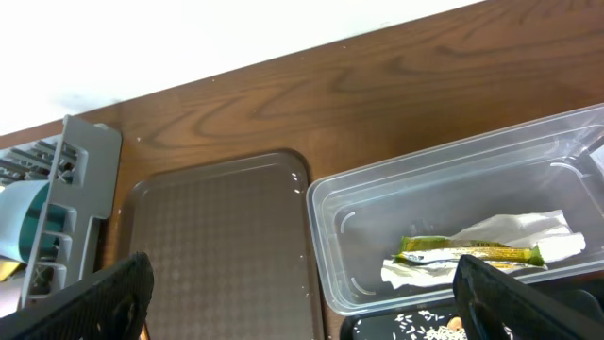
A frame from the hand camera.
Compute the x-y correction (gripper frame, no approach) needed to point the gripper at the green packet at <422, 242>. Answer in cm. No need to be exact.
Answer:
The in-plane displacement from the gripper axis to the green packet at <422, 242> amounts to 14 cm to the right and 14 cm down.
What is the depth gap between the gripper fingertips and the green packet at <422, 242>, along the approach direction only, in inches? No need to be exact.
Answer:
Approximately 8 in.
